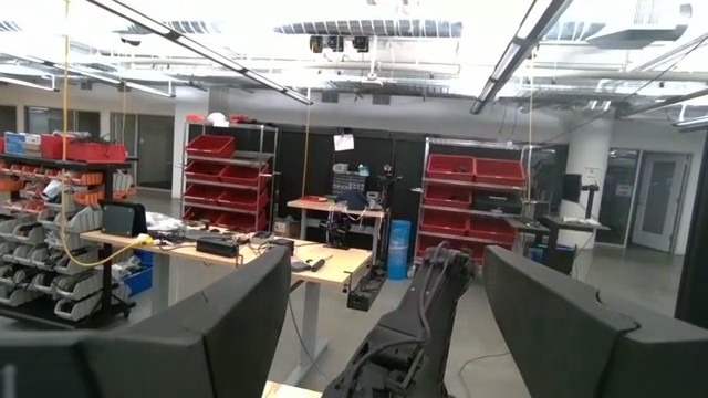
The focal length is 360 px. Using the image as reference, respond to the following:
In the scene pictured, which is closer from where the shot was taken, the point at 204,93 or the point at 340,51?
the point at 340,51

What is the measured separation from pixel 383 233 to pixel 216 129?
10.066 feet

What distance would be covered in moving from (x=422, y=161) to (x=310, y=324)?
9.941 feet

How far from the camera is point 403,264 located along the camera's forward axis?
4.579 metres

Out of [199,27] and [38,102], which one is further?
[38,102]

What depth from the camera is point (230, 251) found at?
7.109ft

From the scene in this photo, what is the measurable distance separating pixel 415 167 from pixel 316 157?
4.822 ft

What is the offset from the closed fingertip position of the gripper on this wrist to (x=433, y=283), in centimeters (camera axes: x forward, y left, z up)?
(43.1, -10.5, -10.4)

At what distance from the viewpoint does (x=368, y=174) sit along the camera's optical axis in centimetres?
507.5

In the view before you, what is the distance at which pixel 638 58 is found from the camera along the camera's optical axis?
3.888m

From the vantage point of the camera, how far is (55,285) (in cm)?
256.1

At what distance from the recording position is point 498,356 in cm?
290.6

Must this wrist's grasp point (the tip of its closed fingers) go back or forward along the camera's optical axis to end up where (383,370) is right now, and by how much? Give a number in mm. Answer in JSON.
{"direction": "forward", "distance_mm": 314}

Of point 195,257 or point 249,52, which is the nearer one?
point 195,257

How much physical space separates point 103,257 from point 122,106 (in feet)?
12.472

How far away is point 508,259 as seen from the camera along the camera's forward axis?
9.5 cm

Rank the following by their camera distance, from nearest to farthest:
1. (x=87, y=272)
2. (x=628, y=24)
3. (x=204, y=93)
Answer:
(x=87, y=272) < (x=628, y=24) < (x=204, y=93)

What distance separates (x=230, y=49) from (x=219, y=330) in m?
5.350

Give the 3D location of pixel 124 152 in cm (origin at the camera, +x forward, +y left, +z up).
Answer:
(273.4, 179.1, 38.6)

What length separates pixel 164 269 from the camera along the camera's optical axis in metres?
2.725

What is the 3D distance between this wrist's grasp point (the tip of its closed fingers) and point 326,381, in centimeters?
256.4

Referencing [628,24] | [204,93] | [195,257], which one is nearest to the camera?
[195,257]

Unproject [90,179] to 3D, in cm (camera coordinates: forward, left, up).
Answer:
(254.5, 191.6, 16.2)

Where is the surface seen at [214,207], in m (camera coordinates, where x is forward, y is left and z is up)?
(5.254, 2.101, -0.076)

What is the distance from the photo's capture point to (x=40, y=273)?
2.628 metres

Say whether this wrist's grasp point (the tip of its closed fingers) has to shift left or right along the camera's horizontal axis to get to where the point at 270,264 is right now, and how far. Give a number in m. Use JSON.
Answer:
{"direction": "left", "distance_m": 0.032}

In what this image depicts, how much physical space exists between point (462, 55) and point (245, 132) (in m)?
3.273
